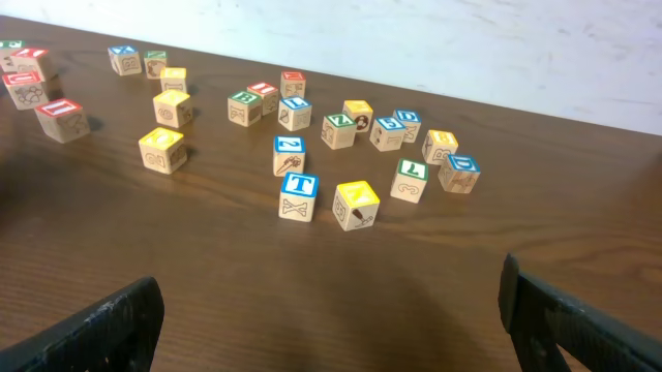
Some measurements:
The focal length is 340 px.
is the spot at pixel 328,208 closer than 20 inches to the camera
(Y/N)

Y

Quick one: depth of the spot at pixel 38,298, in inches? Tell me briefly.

Depth: 8.5 inches.

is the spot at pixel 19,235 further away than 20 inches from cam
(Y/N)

N

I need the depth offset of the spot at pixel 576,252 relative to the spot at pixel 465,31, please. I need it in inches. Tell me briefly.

Estimated -7.4 inches.

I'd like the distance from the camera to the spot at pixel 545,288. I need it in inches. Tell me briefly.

Estimated at 3.1 inches.

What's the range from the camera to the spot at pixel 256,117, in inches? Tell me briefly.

Roughly 16.3 inches from the viewpoint.

